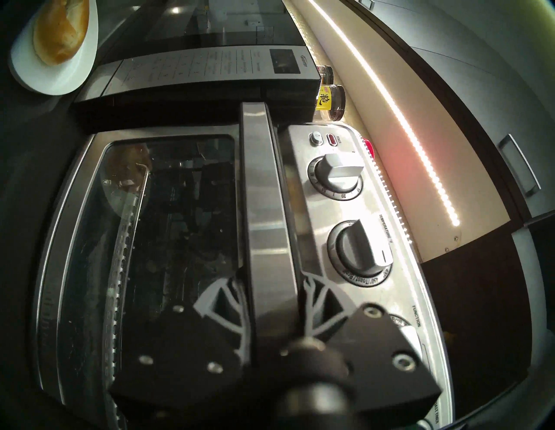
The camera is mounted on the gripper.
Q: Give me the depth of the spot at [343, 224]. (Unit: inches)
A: 6.2 in
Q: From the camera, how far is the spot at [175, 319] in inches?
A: 2.7 in
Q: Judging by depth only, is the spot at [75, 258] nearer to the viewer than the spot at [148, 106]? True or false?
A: true
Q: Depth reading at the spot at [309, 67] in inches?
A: 9.1 in
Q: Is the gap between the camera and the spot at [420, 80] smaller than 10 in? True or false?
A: false
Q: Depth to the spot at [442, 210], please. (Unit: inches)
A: 17.8 in
